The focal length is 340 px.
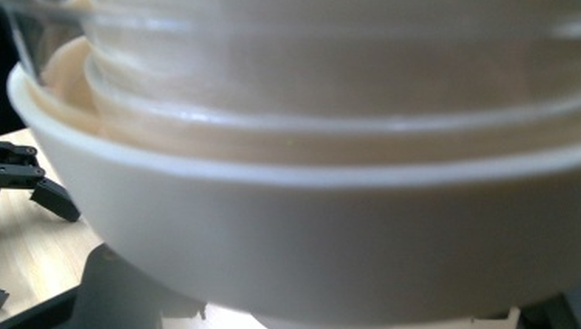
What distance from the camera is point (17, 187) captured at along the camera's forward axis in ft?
0.906

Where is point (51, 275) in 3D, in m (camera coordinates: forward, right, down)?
(0.246, -0.176, 0.082)

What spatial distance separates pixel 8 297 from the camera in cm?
22.9

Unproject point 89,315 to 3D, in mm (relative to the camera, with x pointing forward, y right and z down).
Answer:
(56, -34, 25)

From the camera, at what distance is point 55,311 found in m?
0.221

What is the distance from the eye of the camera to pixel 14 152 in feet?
0.909

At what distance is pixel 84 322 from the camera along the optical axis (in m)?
0.055

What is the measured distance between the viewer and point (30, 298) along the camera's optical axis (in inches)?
9.01

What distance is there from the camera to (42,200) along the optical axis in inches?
11.12

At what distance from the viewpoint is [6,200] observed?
316 mm

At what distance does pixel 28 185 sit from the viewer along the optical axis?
0.279 meters
